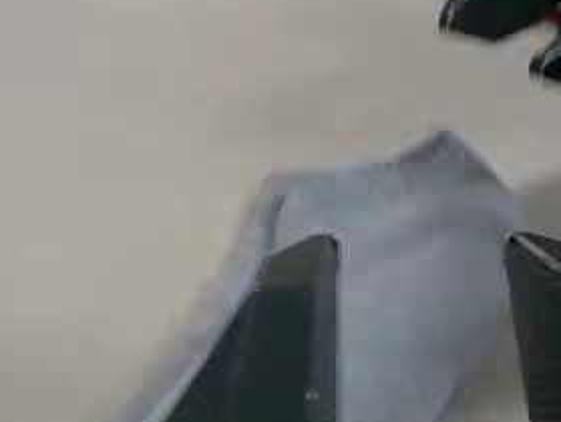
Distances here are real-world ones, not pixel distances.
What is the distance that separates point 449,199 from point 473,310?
4.3 cm

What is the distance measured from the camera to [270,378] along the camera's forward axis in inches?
2.71

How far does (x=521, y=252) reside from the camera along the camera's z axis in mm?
91

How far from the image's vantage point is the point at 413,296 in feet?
0.757

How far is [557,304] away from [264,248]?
15.5 cm

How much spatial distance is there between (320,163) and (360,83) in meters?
0.052

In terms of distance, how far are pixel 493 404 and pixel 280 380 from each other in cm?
15.8

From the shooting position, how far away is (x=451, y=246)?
24.8cm

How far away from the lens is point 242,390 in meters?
0.068

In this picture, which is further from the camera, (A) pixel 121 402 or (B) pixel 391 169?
(B) pixel 391 169

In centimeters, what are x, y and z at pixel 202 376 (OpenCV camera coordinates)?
(-0.7, 1.5, 7.4)

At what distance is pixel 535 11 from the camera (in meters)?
0.233

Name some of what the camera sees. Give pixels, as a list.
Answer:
- grey fabric (393, 296)

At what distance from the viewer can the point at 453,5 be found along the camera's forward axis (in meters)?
0.208

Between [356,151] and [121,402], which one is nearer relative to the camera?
[121,402]

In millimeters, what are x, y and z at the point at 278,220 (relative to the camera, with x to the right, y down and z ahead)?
(0, 3, 239)

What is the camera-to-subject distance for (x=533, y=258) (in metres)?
0.087
